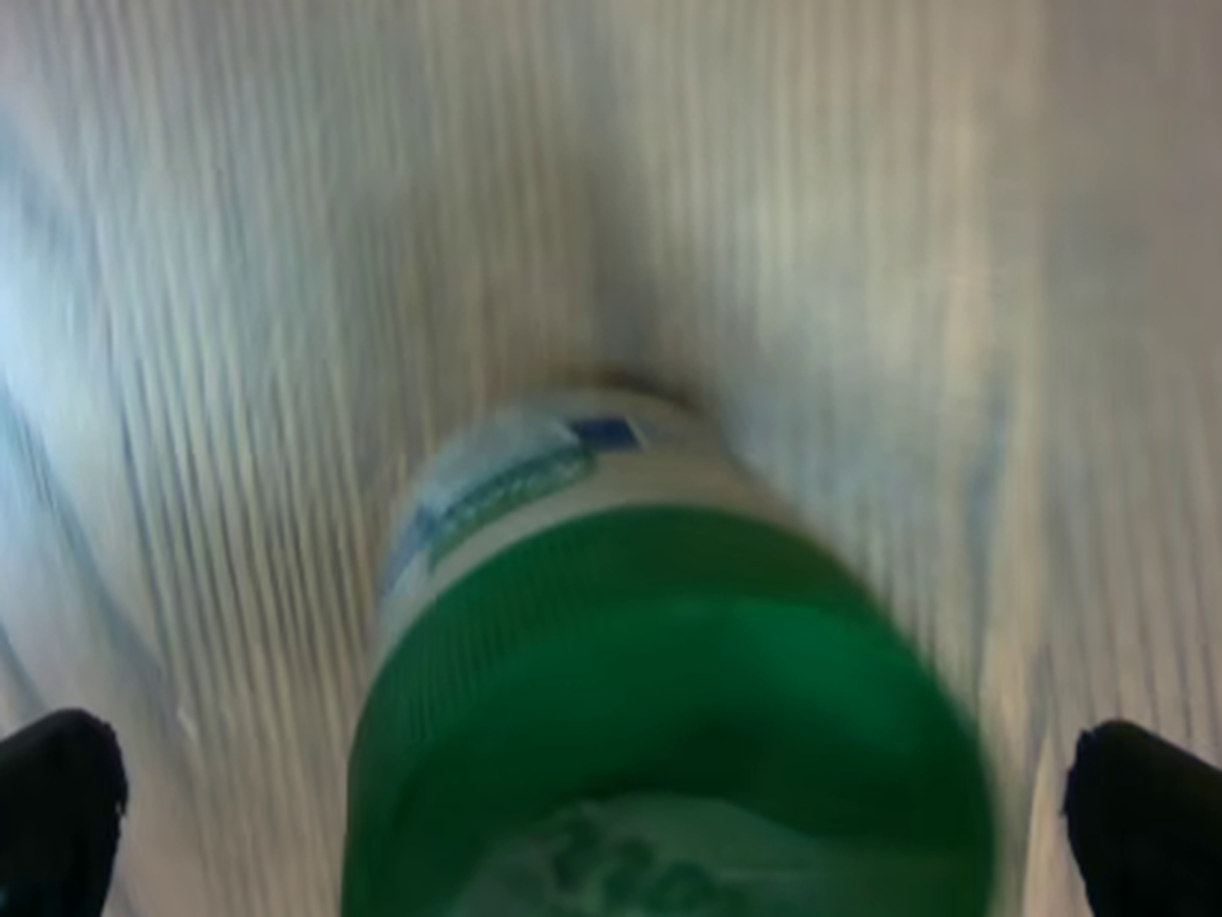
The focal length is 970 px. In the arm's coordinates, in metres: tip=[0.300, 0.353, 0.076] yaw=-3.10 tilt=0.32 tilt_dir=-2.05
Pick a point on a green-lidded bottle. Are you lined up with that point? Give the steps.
Green-lidded bottle: pixel (668, 770)
Going straight down, the gripper lands at: (615, 767)
Offset right in the image ≈ 0.004 m
Offset up in the image ≈ 0.002 m
Image right, in the arm's axes = (cos(yaw), sin(yaw)) = (cos(-3.10), sin(-3.10)) = (-0.999, -0.042)
Image up, in the arm's axes = (-sin(yaw), cos(yaw)) = (0.042, -0.999)
Move = offset right × image right + offset up × image up = 0.004 × (-0.999, -0.042) + 0.002 × (0.042, -0.999) = (-0.004, -0.002) m
New position = tip + move = (0.300, 0.353) + (-0.004, -0.002) = (0.296, 0.351) m
Distance to move = √((-0.004)² + (-0.002)²) = 0.004 m
Lined up (within 0.02 m)? 0.004 < 0.02, so yes
